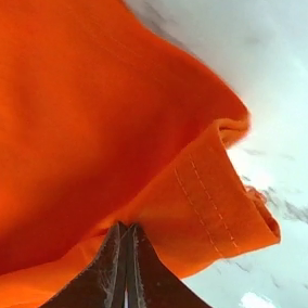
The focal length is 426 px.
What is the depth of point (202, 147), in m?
0.14
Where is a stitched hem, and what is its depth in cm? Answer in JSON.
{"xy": [221, 209], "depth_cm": 13.6}
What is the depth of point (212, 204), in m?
0.14
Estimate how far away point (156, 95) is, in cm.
17.5
